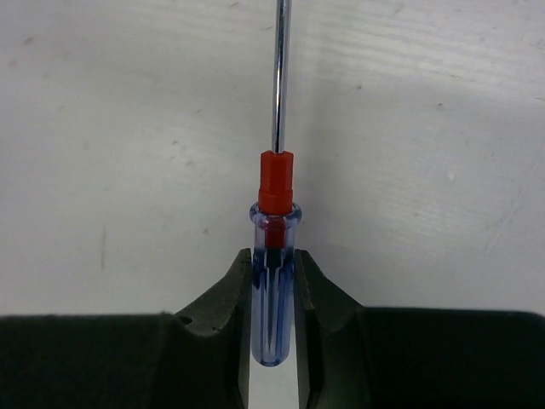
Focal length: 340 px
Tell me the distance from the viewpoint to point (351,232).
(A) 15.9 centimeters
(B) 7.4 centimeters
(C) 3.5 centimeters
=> (A) 15.9 centimeters
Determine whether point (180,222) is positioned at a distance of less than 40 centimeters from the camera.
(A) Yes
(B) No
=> (A) Yes
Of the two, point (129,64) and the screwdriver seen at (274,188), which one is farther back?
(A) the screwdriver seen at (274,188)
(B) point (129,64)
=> (B) point (129,64)
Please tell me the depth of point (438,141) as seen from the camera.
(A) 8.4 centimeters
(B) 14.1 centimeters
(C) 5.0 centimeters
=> (B) 14.1 centimeters
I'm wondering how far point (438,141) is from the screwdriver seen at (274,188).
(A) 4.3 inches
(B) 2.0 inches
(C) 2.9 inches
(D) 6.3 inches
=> (C) 2.9 inches
